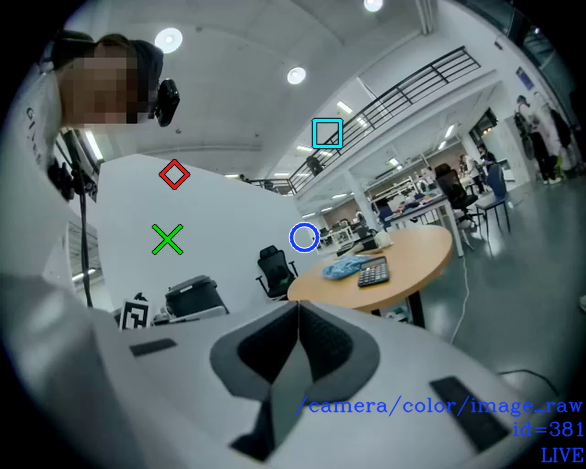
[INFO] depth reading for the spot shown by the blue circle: 11.4 feet.
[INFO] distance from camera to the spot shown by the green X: 5.5 feet.
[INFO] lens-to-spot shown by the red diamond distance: 6.5 feet.
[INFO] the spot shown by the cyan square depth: 20.9 feet.
